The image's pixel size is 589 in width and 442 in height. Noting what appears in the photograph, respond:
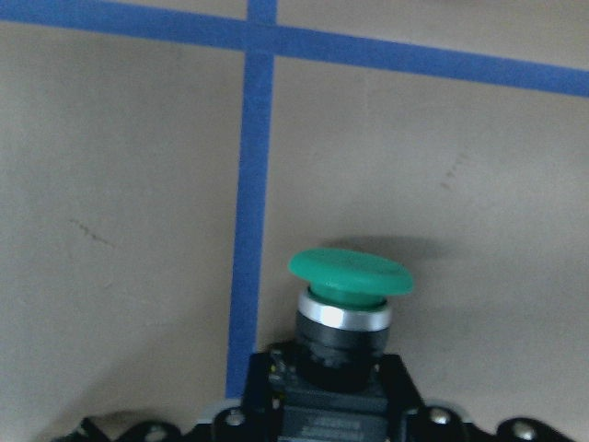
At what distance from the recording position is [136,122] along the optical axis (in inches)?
5.55

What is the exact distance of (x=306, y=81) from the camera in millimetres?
148

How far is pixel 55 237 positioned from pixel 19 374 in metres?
0.049

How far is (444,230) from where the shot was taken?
0.163m

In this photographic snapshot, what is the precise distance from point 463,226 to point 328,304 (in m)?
0.066

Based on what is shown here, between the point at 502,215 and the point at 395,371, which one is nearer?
the point at 395,371

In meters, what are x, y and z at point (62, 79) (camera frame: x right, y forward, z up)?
(-0.076, 0.136, 0.045)

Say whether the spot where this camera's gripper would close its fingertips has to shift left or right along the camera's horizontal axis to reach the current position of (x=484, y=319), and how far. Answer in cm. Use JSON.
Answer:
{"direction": "right", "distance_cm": 6.2}

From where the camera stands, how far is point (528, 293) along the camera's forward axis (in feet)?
0.562

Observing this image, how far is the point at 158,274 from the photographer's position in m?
0.148

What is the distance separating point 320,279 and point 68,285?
0.085 meters

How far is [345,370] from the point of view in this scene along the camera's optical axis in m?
0.132

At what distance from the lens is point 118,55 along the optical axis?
13.8 cm

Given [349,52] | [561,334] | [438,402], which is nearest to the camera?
[438,402]

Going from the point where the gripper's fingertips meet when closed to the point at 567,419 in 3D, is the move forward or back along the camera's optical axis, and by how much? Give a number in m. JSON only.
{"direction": "forward", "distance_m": 0.021}

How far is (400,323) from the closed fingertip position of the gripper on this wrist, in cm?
3.4

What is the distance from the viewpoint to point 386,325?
13.9 centimetres

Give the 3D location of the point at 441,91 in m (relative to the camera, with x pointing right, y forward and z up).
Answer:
(0.052, 0.156, 0.047)

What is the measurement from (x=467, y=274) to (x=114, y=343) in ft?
0.436

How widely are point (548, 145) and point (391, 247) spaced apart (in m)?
0.074

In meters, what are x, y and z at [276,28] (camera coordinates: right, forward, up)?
(-0.007, 0.144, 0.065)

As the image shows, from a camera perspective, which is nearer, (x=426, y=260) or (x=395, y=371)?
(x=395, y=371)

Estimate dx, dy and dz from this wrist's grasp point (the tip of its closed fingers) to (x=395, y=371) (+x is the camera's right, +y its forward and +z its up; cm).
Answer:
(2.0, -2.0, 0.9)

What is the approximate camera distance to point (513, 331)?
0.172 m

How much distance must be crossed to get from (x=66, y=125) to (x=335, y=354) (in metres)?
0.113

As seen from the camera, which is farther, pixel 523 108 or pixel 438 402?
pixel 523 108

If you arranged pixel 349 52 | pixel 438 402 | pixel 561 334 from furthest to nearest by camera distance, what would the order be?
pixel 561 334 > pixel 349 52 > pixel 438 402
